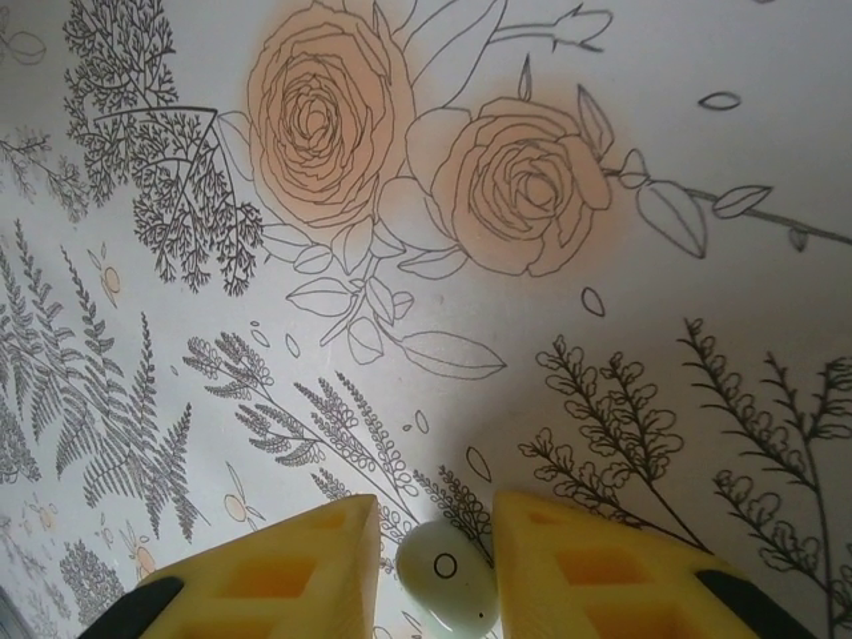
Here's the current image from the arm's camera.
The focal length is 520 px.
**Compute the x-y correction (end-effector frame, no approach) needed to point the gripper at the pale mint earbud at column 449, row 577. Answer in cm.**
0.2 centimetres to the right and 1.0 centimetres down

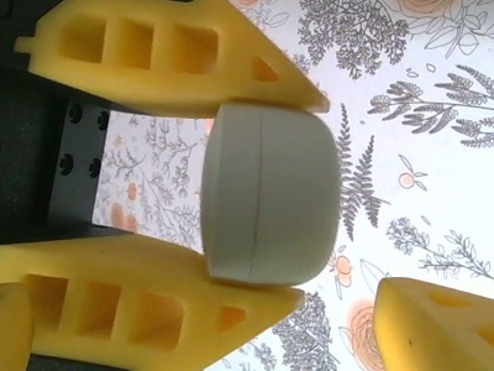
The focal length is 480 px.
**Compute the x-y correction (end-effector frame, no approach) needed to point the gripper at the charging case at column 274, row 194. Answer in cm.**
1.3 centimetres to the right and 2.2 centimetres up

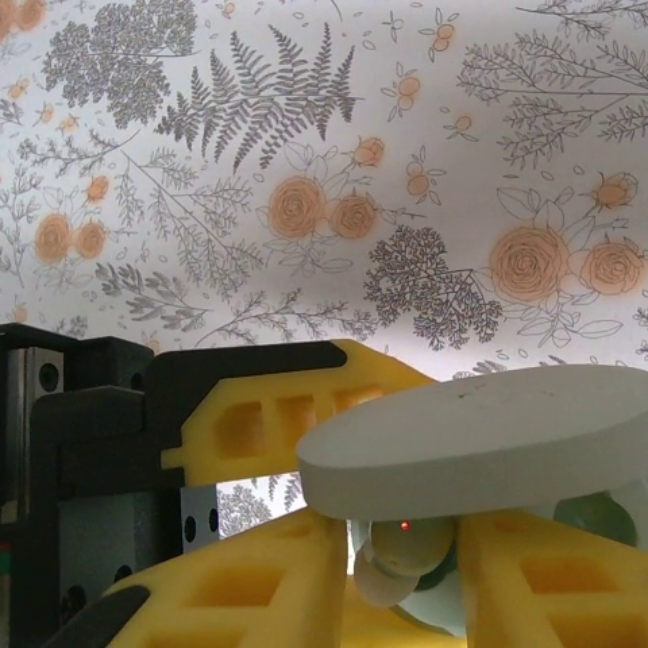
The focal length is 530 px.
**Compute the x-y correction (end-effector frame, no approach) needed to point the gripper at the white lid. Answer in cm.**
1.2 centimetres to the right and 2.6 centimetres up

